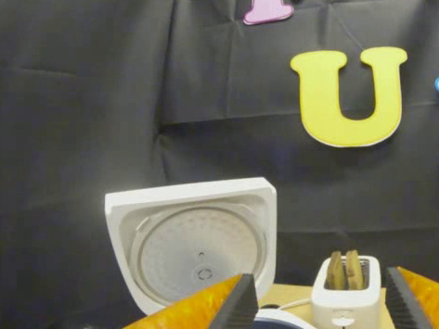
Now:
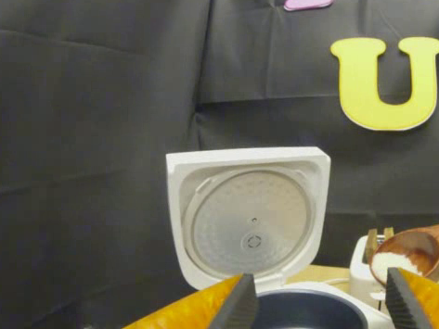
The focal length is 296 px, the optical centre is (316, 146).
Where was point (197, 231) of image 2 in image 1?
[144, 267]
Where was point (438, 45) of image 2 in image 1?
[402, 55]
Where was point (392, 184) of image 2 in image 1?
[358, 202]
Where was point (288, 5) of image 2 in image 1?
[247, 18]
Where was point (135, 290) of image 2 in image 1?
[111, 313]
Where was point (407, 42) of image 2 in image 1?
[370, 53]
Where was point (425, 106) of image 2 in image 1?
[390, 119]
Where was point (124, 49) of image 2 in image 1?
[83, 73]
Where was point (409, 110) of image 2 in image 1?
[373, 125]
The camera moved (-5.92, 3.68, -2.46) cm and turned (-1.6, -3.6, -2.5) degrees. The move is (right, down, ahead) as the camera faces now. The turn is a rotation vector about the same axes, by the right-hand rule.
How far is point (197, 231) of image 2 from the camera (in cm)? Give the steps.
In image 1: (144, 267)
Lens distortion: too large to triangulate
Depth ≈ 37.0 cm
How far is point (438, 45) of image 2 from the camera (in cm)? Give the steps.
In image 1: (402, 55)
Lens distortion: too large to triangulate
Depth ≈ 83.4 cm
